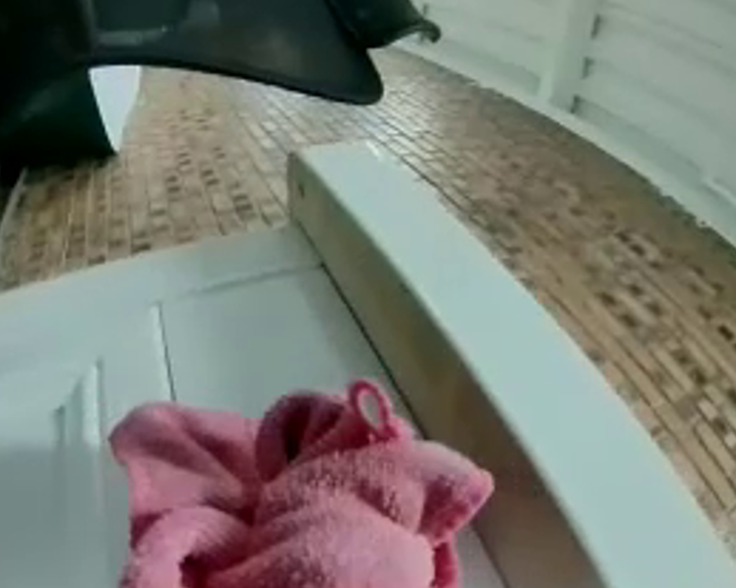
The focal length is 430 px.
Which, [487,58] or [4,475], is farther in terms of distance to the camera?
[487,58]

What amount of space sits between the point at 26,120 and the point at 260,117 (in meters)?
0.937

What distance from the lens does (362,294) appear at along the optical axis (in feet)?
0.645

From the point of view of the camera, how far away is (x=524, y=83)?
2.700 meters

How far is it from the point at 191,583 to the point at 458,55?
3.714 metres

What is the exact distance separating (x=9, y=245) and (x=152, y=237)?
475 mm

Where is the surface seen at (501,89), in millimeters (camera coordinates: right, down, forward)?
(814, -1238, 2557)

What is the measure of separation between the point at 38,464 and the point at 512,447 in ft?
0.575

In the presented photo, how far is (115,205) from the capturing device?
119.2cm

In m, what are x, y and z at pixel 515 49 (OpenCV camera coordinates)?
(0.999, -1.632, 2.757)

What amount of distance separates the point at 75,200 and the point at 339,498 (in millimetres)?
1521

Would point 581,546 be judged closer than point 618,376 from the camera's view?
Yes

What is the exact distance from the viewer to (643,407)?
78.4 centimetres

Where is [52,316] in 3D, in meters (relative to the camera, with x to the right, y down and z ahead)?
(-0.163, 0.006, 0.187)

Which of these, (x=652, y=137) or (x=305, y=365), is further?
(x=652, y=137)

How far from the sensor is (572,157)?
1793 millimetres

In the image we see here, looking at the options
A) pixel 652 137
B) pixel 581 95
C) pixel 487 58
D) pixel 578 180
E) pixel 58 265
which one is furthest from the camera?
pixel 487 58

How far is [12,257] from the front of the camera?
0.975 meters

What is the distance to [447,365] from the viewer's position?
142 millimetres

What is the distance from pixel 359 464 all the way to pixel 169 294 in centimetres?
16.2

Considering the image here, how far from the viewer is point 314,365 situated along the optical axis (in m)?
0.181

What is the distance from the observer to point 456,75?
8.988ft

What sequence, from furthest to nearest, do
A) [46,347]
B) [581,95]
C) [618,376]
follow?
[581,95], [618,376], [46,347]
